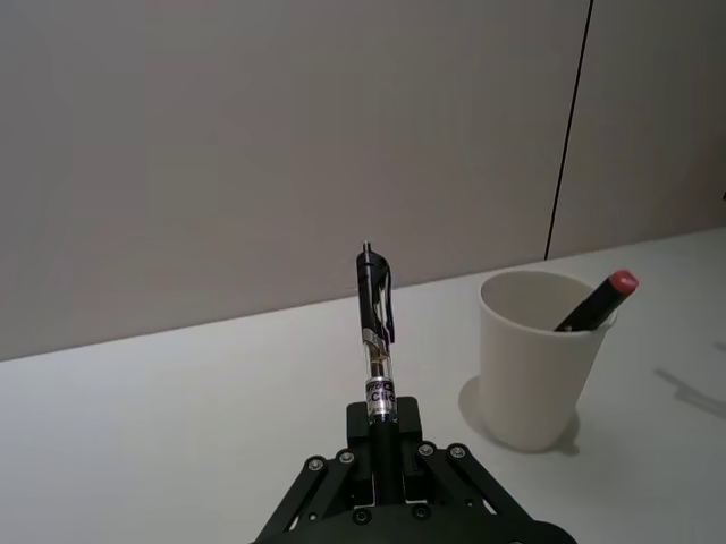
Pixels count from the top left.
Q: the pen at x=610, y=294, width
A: About 1.5 centimetres.
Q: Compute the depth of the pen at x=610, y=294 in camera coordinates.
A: About 24.4 centimetres.
